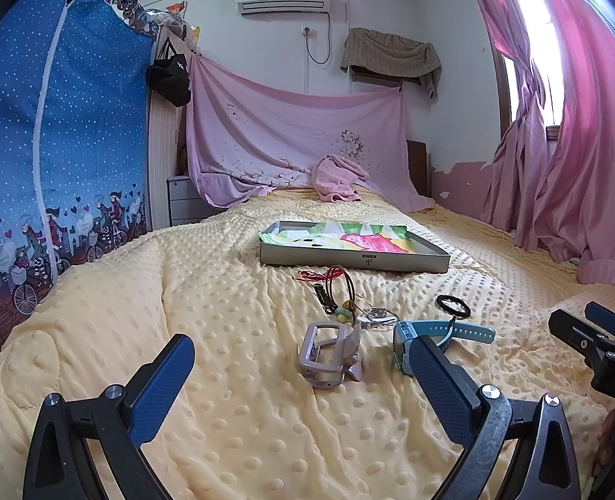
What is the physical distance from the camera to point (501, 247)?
0.85 m

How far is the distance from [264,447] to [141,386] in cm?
12.1

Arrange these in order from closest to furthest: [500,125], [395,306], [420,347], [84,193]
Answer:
1. [420,347]
2. [395,306]
3. [84,193]
4. [500,125]

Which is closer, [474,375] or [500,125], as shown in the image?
[474,375]

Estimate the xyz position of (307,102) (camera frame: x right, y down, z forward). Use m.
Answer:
(0.003, -1.139, 1.765)

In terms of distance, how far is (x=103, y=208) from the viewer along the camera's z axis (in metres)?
0.78

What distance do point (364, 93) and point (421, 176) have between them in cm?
81.0

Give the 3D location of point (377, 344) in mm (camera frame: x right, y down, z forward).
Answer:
(72, 96, 247)

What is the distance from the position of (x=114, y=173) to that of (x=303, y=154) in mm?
1243

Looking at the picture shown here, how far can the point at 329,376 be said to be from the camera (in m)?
0.20

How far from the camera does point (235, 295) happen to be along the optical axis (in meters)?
0.31

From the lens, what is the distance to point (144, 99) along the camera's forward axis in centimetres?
99.8

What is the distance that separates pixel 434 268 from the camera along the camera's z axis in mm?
428

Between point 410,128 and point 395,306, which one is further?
point 410,128

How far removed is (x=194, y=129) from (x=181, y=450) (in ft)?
6.04

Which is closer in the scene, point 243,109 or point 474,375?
point 474,375

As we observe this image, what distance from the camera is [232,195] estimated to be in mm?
1476

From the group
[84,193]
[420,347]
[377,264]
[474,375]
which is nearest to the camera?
[420,347]

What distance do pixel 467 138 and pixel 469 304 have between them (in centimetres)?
158.8

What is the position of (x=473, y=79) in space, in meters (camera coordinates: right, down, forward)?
(1.083, -1.132, 1.156)

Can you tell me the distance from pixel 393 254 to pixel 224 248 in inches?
12.02

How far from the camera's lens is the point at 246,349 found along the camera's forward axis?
0.23 m

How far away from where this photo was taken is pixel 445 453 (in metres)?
0.12
